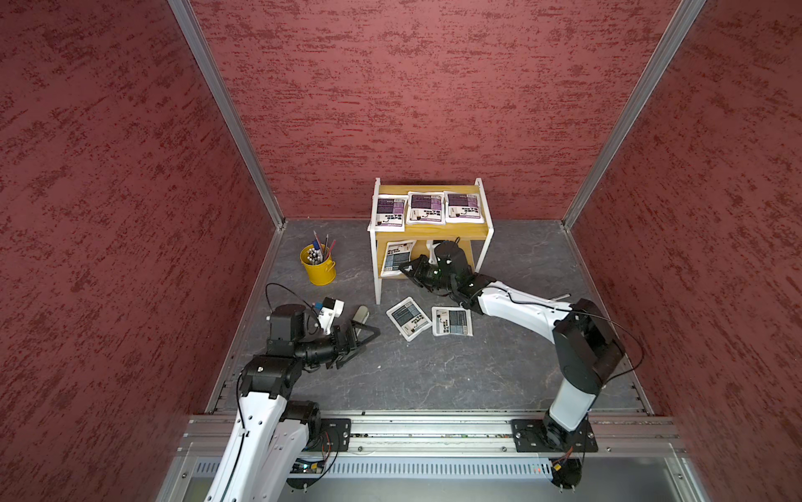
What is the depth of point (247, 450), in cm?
44.5
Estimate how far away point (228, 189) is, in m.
0.935
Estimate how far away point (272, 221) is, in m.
1.235
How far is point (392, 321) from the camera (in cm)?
95.1
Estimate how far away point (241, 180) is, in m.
1.009
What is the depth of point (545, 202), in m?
1.205
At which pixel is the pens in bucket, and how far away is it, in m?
(315, 254), 0.902 m
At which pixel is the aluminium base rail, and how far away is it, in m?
(372, 436), 0.766 m
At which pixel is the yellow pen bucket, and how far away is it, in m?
(324, 273), 0.997 m
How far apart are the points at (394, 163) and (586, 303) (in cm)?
76.6
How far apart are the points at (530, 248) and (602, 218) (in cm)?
25.8
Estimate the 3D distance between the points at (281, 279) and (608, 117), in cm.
118.7
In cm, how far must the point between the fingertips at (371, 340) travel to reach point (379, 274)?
21.0
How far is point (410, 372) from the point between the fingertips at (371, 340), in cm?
22.5
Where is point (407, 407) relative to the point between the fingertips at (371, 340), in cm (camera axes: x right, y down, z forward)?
8.5, 20.5, 9.4
